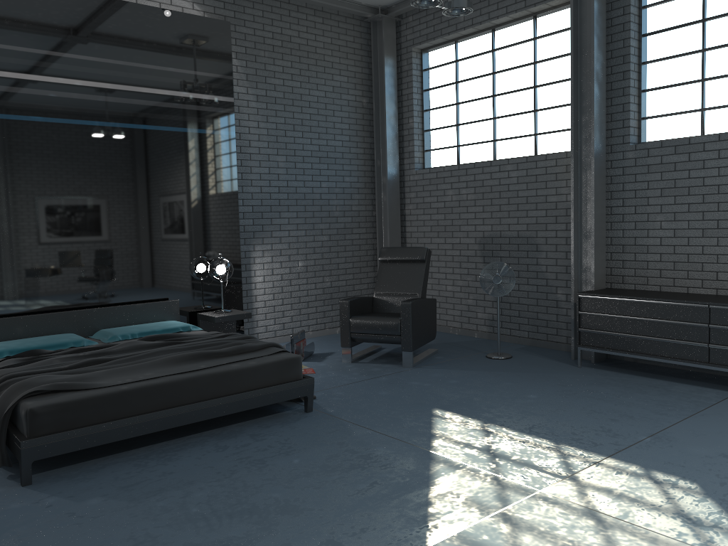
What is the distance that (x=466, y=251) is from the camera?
735cm

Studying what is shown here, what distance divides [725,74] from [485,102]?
8.41 feet

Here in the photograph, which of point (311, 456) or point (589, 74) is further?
point (589, 74)

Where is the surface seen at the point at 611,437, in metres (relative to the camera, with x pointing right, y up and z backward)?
(1.53, -1.02, -3.89)

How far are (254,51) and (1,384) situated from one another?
4.51 meters

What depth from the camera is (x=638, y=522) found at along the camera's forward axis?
2.81 metres

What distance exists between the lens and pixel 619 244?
5.90 meters

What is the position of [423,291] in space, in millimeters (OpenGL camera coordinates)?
(607, -185, -6446)

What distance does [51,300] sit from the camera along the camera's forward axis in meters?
5.60

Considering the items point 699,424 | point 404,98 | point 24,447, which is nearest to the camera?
point 24,447

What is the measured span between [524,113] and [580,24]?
1.18m

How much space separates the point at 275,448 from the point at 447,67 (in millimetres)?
5410

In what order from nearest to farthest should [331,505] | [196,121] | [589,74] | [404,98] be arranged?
[331,505], [589,74], [196,121], [404,98]

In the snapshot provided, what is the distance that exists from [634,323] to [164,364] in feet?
12.4

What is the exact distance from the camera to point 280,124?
7207 mm

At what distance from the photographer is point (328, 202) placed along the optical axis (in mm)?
7690

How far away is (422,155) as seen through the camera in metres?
7.98

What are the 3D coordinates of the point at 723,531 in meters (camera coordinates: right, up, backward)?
(1.54, -1.11, -2.71)

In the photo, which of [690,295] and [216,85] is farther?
[216,85]

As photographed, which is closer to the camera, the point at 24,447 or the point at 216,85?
the point at 24,447

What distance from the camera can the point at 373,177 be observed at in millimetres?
8133

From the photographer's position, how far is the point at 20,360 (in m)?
4.47

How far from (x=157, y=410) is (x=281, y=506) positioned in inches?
47.1
